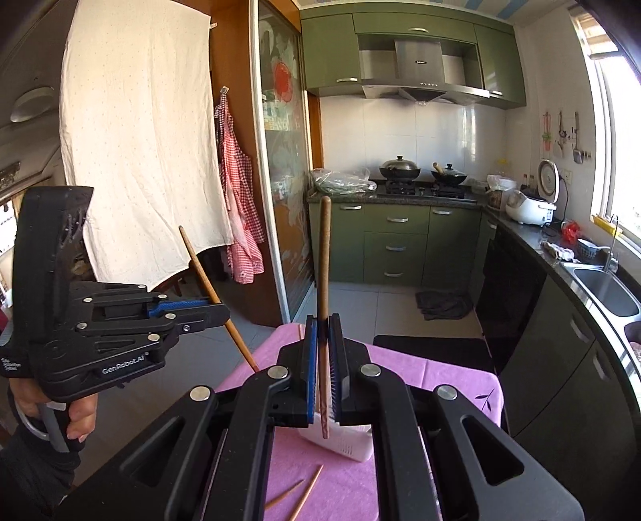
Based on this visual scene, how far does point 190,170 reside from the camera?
41.44 inches

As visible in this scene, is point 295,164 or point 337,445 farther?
point 295,164

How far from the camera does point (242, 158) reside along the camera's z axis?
1162 millimetres

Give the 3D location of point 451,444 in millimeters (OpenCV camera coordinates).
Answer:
(36, 49, 46)

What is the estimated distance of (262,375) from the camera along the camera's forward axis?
0.077m

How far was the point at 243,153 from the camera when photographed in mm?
1160

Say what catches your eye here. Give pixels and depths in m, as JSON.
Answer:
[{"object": "white utensil holder", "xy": [345, 441], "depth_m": 0.286}]

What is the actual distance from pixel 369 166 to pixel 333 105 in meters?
0.643

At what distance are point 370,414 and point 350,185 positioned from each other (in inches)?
70.06

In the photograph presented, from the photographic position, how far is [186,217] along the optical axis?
1089mm

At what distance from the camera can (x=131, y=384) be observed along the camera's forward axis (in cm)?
118.2

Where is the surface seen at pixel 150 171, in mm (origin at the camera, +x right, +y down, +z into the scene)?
(-691, -381, 789)

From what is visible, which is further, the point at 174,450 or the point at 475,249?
the point at 475,249

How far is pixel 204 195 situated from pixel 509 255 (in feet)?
5.436

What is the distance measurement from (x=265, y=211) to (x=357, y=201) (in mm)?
721

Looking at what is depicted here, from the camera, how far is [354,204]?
1689mm

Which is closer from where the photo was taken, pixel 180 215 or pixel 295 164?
pixel 180 215

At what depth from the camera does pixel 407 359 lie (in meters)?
0.518
